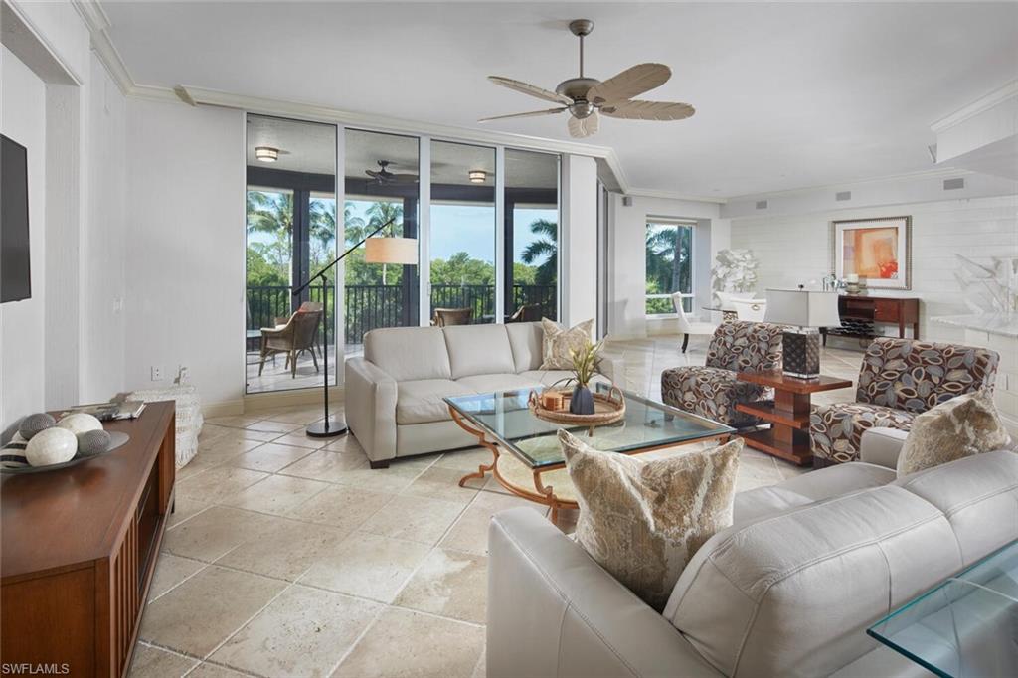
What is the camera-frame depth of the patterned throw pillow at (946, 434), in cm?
152.2
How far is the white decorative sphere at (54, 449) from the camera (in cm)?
178.9
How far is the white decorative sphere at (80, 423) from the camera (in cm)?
202.7
